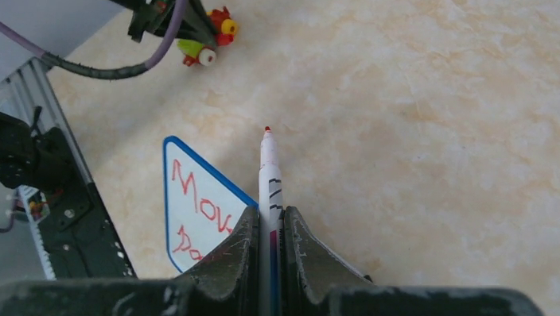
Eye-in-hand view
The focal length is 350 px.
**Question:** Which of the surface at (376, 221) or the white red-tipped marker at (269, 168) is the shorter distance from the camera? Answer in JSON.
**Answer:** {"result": "white red-tipped marker at (269, 168)"}

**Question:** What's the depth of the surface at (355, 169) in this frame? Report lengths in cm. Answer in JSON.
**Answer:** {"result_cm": 45.6}

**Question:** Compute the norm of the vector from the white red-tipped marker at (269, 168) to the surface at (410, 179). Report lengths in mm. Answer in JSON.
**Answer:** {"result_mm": 326}

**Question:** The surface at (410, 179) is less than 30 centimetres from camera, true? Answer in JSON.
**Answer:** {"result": false}

